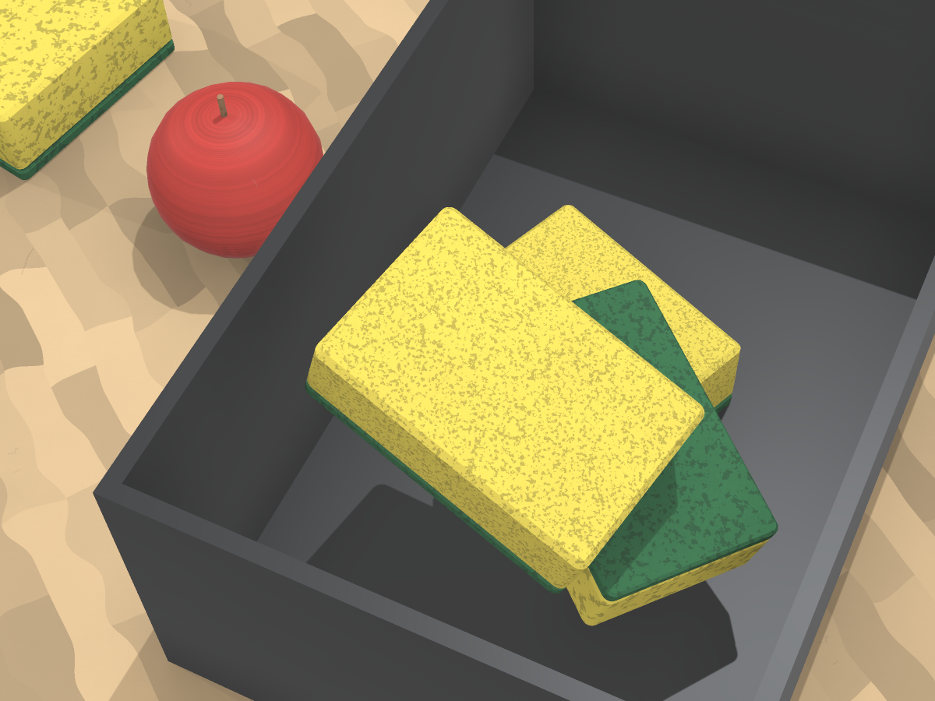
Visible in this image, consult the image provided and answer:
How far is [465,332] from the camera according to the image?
19.90 inches

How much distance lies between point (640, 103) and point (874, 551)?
0.707 ft

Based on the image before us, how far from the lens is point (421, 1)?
756 mm

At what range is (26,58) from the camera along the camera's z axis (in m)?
0.689

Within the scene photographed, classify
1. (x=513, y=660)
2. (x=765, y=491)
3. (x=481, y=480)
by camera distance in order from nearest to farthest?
(x=513, y=660)
(x=481, y=480)
(x=765, y=491)

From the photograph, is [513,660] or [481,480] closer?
[513,660]

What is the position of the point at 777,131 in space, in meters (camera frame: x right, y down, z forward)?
(0.125, -0.089, 0.672)

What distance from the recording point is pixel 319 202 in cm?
54.3

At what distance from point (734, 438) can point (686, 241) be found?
3.68 inches

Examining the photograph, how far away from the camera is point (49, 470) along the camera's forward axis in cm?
62.4

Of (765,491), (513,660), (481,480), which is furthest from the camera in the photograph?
(765,491)

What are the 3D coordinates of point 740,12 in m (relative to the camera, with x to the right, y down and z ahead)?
(0.104, -0.128, 0.631)

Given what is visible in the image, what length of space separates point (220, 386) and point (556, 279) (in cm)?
15.0

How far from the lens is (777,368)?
635mm

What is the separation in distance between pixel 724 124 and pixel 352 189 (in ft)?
0.622

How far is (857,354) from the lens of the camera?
637 millimetres

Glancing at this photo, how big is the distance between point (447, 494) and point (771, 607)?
0.139 meters

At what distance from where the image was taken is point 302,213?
1.755 feet

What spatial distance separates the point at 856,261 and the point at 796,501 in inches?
4.48

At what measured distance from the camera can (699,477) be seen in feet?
1.770

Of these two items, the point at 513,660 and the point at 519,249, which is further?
the point at 519,249

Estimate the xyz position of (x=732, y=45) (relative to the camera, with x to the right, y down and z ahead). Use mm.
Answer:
(103, -118, 646)

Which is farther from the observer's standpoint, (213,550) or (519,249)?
(519,249)
